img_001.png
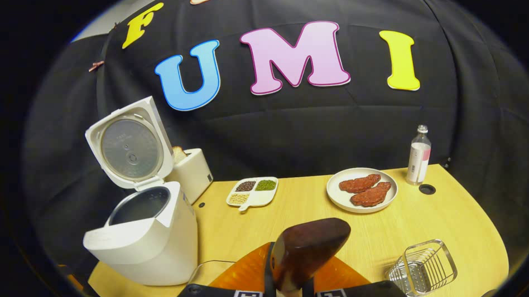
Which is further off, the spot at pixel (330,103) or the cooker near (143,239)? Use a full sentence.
Measured from the camera, the farther of the spot at pixel (330,103) and the cooker near (143,239) is the spot at pixel (330,103).
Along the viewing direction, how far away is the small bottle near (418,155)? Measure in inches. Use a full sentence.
The distance between the camera and the small bottle near (418,155) comes out to 13.8in.
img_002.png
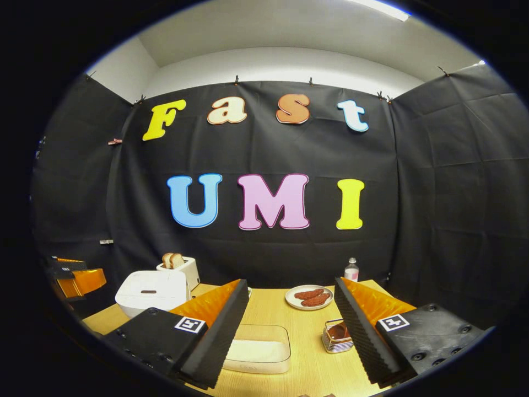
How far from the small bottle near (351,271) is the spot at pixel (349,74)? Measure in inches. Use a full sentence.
From the spot at pixel (349,74) to the small bottle near (351,271) it is 68.7in.
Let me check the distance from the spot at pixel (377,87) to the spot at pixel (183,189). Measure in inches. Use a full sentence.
The distance of the spot at pixel (377,87) from the spot at pixel (183,189) is about 73.2in.
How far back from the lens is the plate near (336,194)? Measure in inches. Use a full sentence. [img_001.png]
The depth of the plate near (336,194) is 17.4in.
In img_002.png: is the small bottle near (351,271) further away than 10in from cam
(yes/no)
Yes.
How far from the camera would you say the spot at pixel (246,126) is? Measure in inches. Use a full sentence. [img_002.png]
As far as I can tell, the spot at pixel (246,126) is 36.0in from the camera.
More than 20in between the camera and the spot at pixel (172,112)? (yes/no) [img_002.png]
Yes.
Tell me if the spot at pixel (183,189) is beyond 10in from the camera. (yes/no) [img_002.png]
Yes.
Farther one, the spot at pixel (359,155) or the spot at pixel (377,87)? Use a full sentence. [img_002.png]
Ranking the spot at pixel (359,155) and the spot at pixel (377,87) by depth, the farther comes out as the spot at pixel (377,87).
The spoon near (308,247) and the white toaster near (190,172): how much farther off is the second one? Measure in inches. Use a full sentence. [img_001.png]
Relative to the camera, the white toaster near (190,172) is deeper than the spoon near (308,247) by 20.6in.
